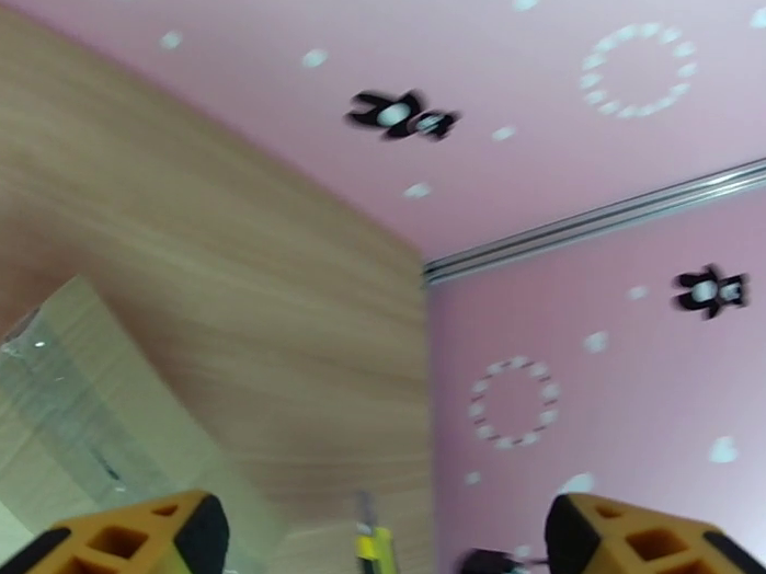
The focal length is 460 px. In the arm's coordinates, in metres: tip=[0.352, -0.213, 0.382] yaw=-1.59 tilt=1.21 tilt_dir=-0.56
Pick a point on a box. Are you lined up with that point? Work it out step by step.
Box: pixel (64, 417)
Going straight down, the gripper lands at: (88, 473)
Error right in the image ≈ -0.019 m
Error up in the image ≈ 0.028 m
Image right, in the arm's axes = (cos(yaw), sin(yaw)) = (cos(-1.59), sin(-1.59)) = (-0.019, -1.000)
Image up, in the arm's axes = (-sin(yaw), cos(yaw)) = (1.000, -0.019)
Move = error right * image right + error up * image up = -0.019 * (-0.019, -1.000) + 0.028 * (1.000, -0.019) = (0.028, 0.018) m
New position = tip + move = (0.352, -0.213) + (0.028, 0.018) = (0.380, -0.195) m
Length of the move = sqrt(0.028^2 + 0.018^2) = 0.033 m
Lined up (within 0.02 m)? 0.033 >= 0.02, so no
